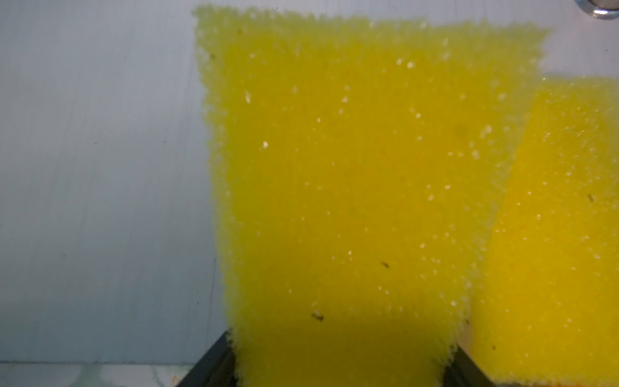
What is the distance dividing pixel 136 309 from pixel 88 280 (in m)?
0.028

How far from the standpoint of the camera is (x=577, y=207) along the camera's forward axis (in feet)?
0.279

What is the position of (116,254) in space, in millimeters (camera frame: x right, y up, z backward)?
(-91, -27, -127)

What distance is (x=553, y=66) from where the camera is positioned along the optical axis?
0.118 metres

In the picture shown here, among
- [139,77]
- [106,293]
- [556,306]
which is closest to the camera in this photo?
[556,306]

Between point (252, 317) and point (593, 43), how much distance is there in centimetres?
21.0

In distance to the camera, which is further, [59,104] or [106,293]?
[59,104]

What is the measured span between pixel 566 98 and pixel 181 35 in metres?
0.201

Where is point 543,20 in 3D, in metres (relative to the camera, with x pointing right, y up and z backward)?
(0.134, 0.093, -0.123)

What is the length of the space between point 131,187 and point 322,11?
13.9cm

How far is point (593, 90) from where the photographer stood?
9.3 centimetres

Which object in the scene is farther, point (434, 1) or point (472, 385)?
point (434, 1)

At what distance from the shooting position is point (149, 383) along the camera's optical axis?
17.9 centimetres

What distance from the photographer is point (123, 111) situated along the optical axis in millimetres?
143

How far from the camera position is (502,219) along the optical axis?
0.289 ft

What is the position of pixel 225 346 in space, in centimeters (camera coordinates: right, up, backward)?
(-2.5, -4.3, -7.8)

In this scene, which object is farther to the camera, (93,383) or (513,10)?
(93,383)

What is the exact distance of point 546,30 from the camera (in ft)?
0.400

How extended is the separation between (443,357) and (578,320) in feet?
0.189

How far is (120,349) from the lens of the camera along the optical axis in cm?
11.8

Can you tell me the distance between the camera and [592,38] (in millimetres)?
118

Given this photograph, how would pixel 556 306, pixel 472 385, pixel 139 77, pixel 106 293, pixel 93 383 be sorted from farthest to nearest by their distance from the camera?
pixel 93 383
pixel 139 77
pixel 106 293
pixel 556 306
pixel 472 385
